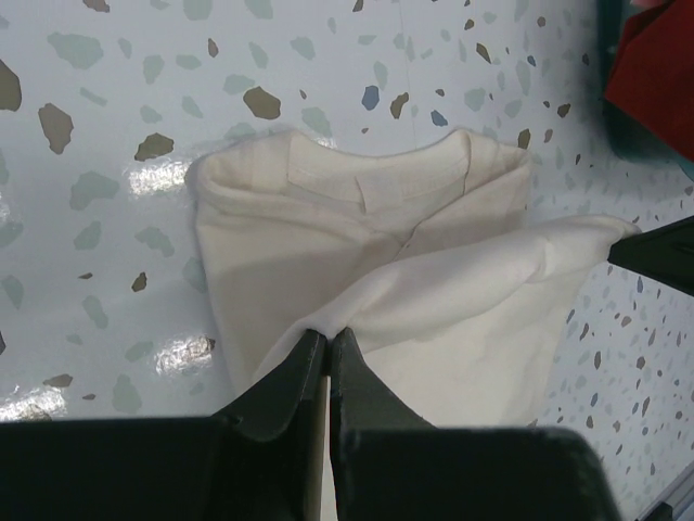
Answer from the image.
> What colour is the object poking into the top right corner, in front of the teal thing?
It is red.
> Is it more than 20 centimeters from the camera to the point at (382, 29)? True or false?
true
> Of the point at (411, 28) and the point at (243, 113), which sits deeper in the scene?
the point at (411, 28)
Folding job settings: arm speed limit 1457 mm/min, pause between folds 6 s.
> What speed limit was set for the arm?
1457 mm/min
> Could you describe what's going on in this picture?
A cream garment lies partly folded on a pale, glossy surface covered in speckles. Dark gripper jaws at the bottom are at the fabric, and another dark pointed tip at the right meets a raised corner of it. Something red and something teal show in the upper right corner.
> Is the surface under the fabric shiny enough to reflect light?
Yes, bright reflections show on it at the left.
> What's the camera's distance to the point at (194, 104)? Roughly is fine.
approx. 21 centimeters
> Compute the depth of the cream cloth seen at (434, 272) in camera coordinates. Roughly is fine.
approx. 18 centimeters
